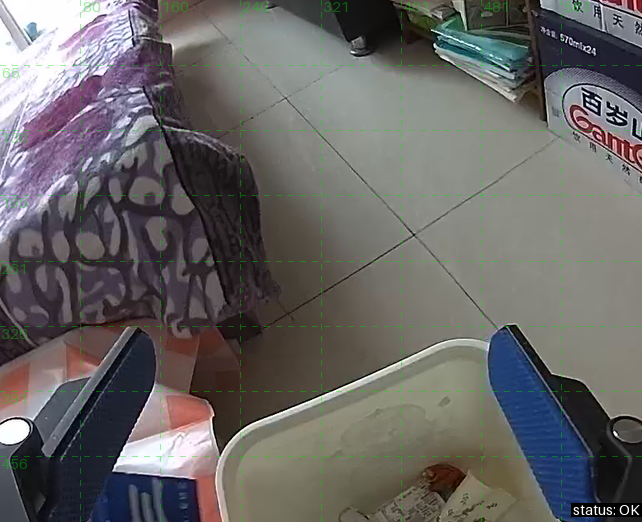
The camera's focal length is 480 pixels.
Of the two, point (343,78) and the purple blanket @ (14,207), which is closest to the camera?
The purple blanket @ (14,207)
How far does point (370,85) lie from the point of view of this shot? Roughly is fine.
Roughly 104 centimetres
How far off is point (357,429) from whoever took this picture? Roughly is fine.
Roughly 37 centimetres
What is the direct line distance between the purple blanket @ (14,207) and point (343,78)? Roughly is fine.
Roughly 83 centimetres
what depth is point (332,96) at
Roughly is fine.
Roughly 107 centimetres
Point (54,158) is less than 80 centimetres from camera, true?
Yes
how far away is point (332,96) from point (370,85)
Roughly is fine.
Roughly 9 centimetres
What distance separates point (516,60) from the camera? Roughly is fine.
Roughly 70 centimetres
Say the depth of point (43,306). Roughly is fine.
Roughly 50 centimetres
